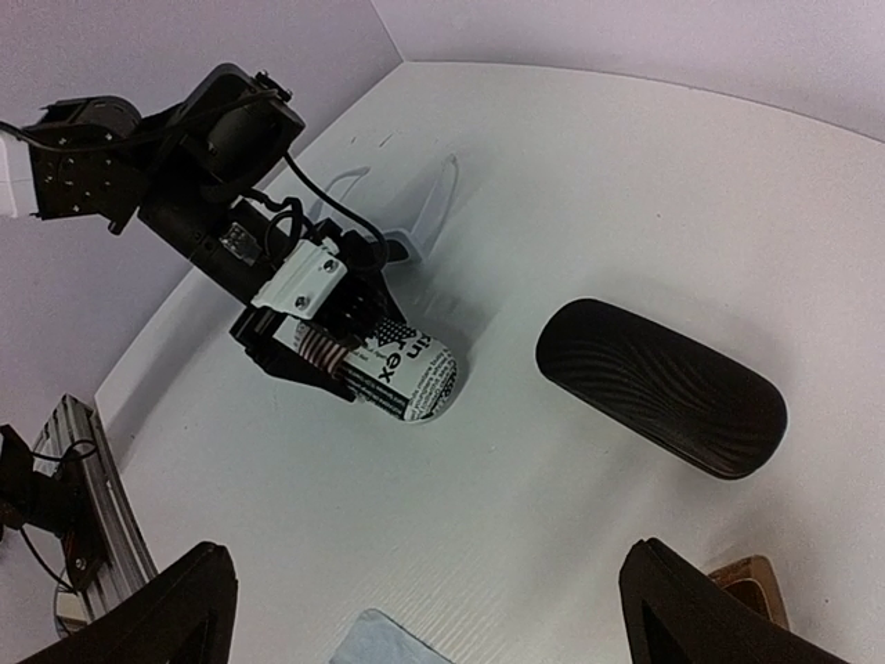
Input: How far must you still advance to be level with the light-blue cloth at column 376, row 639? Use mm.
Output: 85
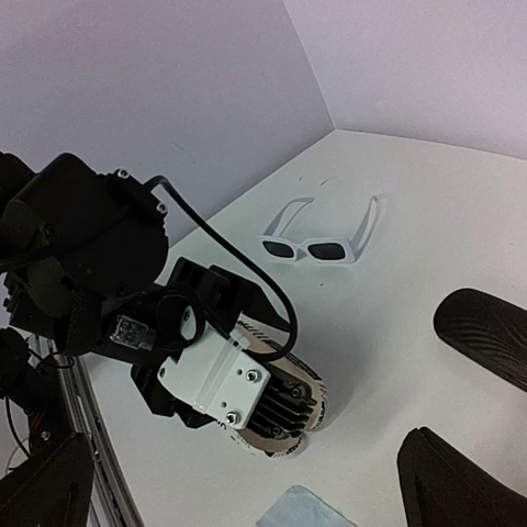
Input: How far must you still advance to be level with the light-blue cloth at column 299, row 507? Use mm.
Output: 92
